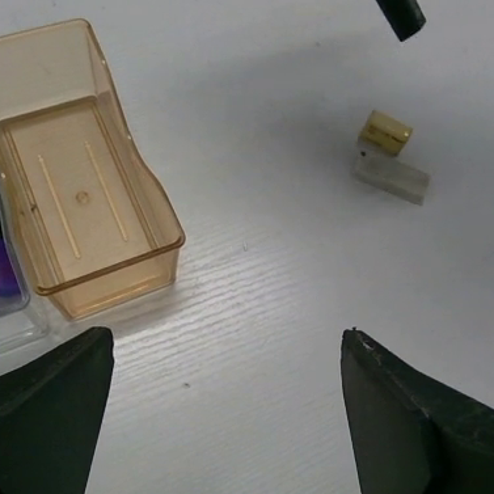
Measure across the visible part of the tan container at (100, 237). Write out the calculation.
Physical span ≈ 16.9 cm
Edges: (27, 32), (122, 301)
Span in the image = √((122 − 27)² + (301 − 32)²) = 285 px
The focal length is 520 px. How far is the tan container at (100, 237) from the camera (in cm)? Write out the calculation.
Depth = focal length × physical span ÷ span in the image = 520 × 16.9 ÷ 285 = 30.8 cm
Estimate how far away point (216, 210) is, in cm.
34.9
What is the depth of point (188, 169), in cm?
35.6
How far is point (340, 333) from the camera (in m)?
0.333
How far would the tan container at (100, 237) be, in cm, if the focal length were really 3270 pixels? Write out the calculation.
Depth = focal length × physical span ÷ span in the image = 3270 × 16.9 ÷ 285 = 193.9 cm
